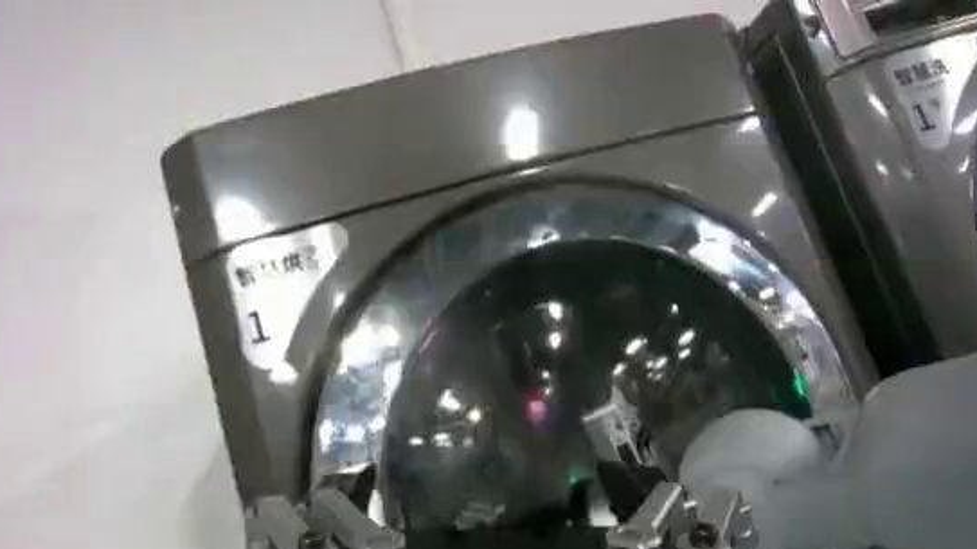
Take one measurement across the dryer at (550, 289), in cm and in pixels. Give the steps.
True span ≈ 65.6 cm
Opposite edges: (211, 370), (808, 229)
Span in pixels = √((808 − 211)² + (370 − 229)²) = 613 px
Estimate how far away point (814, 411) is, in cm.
58.8
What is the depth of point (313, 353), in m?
0.556
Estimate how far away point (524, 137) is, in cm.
62.4
